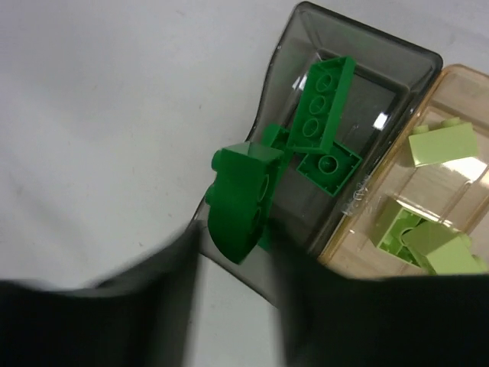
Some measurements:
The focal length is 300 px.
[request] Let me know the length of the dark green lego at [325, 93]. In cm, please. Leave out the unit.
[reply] 6.4
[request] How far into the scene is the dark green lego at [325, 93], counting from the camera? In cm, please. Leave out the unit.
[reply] 20.0
